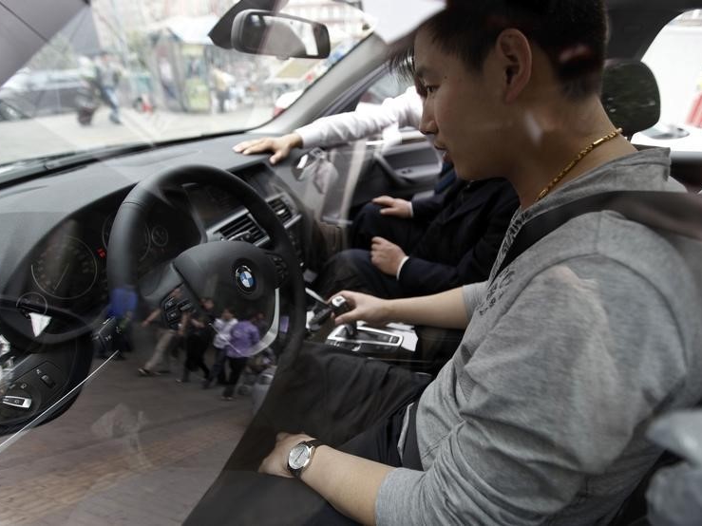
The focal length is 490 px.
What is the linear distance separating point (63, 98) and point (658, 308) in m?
1.13

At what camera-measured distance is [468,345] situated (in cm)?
86

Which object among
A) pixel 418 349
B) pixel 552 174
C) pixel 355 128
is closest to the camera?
pixel 552 174

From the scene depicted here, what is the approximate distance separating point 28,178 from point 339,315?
36.2 inches

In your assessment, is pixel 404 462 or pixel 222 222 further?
pixel 222 222

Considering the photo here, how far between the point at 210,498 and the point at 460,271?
38.7 inches

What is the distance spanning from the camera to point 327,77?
1.79 meters

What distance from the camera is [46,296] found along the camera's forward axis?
3.38 feet

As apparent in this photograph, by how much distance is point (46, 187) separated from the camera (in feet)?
3.89

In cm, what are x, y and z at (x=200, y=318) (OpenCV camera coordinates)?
(-34, 12, 109)

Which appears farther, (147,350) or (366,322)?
(366,322)

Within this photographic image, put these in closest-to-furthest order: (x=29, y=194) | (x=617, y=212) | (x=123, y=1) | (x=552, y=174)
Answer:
(x=617, y=212) → (x=552, y=174) → (x=123, y=1) → (x=29, y=194)

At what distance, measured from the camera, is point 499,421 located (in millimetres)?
650

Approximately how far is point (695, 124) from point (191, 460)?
1154 mm

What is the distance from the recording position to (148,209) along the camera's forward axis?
111cm

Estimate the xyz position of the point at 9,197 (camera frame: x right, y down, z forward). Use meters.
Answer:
(-0.79, -0.15, 1.13)

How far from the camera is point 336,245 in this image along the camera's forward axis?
1974 millimetres

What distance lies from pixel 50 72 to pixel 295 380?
87 centimetres

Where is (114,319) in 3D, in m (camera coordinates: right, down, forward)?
(-0.50, 0.12, 1.02)

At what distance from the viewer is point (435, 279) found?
1.66 m

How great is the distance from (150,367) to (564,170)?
2.86 feet

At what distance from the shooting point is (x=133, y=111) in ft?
3.68

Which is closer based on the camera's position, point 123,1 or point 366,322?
point 123,1
